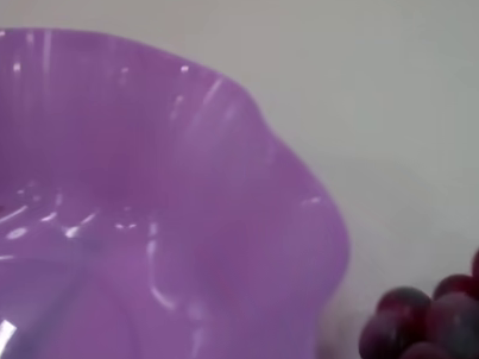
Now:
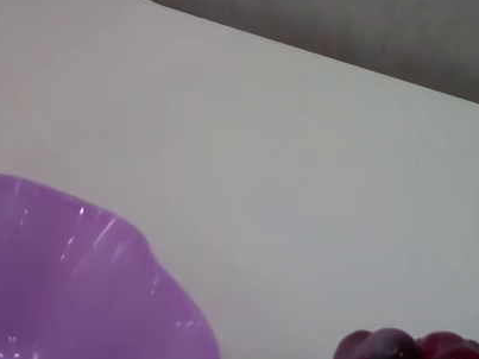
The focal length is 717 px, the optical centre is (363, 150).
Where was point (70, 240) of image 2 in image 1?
[176, 101]
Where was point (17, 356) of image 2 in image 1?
[132, 226]
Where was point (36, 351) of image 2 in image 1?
[153, 222]
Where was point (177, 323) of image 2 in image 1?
[299, 199]
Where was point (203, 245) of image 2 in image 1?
[319, 97]
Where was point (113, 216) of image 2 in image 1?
[219, 76]
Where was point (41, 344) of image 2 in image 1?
[158, 214]
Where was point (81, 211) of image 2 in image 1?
[184, 69]
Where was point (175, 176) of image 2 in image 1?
[283, 18]
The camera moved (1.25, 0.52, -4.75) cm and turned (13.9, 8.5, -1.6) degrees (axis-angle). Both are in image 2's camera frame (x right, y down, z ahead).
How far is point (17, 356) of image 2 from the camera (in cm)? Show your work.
Same point in image 1: (132, 226)
Lens distortion: small
Without the rotation = (132, 226) rotated by (-13.9, -8.5, 1.6) degrees = (-16, 413)
Disparity in y = 413 - 356 = 57 px
Pixels from centre = 413 - 150 = 263 px
Depth = (focal length * move down - pixels from centre * move ahead) / disparity = (717 * 0.52 - 263 * (-4.75)) / 57 = (372.84 - (-1249.25)) / 57 = 1622.09 / 57 = 28.5 cm
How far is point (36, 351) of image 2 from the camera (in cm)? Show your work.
Same point in image 1: (153, 222)
Lens distortion: small
Without the rotation = (153, 222) rotated by (-13.9, -8.5, 1.6) degrees = (10, 408)
Disparity in y = 408 - 351 = 57 px
Pixels from centre = 408 - 150 = 258 px
Depth = (focal length * move down - pixels from centre * move ahead) / disparity = (717 * 0.52 - 258 * (-4.75)) / 57 = (372.84 - (-1225.5)) / 57 = 1598.34 / 57 = 28.0 cm
